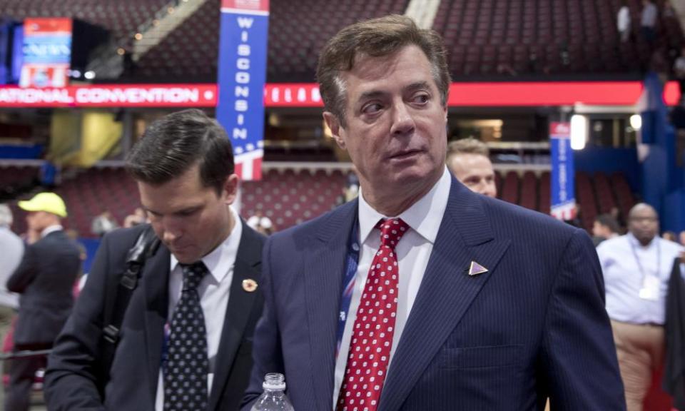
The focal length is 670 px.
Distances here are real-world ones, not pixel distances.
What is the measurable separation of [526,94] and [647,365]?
32.9ft

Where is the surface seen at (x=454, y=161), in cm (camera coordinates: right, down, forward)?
(59, -23, 354)

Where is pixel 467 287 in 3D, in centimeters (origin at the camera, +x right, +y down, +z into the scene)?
(26, 17, 139)

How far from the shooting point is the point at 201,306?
80.8 inches

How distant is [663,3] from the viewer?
56.5 feet

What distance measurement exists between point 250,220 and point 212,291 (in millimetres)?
10938

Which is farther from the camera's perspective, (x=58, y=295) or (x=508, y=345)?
(x=58, y=295)

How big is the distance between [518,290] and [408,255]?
0.25 m

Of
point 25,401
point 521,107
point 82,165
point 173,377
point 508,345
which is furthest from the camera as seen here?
point 82,165

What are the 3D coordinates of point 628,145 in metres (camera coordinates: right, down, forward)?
(7.54, -1.59, 17.73)

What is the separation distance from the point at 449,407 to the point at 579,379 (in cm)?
26

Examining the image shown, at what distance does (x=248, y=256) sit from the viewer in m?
2.13

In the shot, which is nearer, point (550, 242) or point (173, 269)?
point (550, 242)

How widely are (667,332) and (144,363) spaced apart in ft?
14.2

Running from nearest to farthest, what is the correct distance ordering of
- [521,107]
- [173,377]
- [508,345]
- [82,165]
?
1. [508,345]
2. [173,377]
3. [521,107]
4. [82,165]

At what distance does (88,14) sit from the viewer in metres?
20.8

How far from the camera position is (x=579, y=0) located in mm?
18625

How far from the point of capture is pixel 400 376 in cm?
133

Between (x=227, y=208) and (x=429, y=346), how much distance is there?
106 cm

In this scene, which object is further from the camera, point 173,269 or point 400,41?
point 173,269

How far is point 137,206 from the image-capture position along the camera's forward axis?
16156 millimetres

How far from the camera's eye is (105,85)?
16.0 metres

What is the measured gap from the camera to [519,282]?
1373mm
